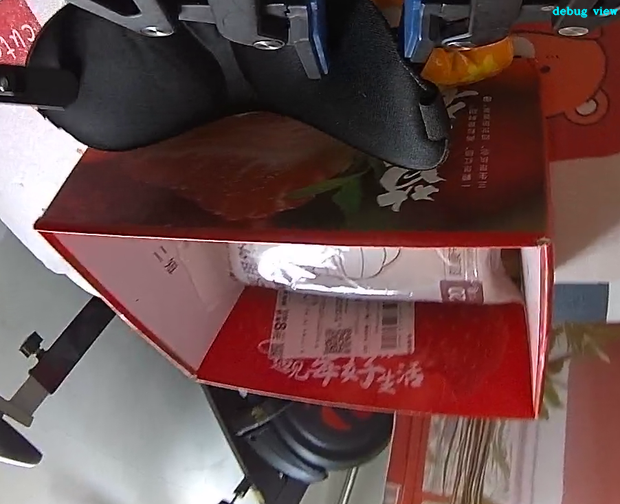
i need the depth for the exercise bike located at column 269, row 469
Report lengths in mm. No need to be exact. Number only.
1111

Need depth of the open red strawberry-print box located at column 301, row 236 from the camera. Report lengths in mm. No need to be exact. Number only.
221

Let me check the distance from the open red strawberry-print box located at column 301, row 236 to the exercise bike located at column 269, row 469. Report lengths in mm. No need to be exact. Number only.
1031

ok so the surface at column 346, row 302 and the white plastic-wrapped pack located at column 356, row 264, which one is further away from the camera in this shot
surface at column 346, row 302

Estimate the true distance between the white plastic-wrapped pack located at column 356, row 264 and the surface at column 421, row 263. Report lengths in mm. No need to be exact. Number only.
51

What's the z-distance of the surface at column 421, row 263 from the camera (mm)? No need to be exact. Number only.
350

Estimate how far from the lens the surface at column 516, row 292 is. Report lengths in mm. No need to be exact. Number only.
364

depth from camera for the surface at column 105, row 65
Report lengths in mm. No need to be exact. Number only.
209

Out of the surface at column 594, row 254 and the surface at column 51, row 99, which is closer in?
surface at column 51, row 99

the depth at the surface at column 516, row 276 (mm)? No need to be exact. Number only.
356

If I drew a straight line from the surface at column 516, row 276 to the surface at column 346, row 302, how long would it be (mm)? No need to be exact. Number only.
156

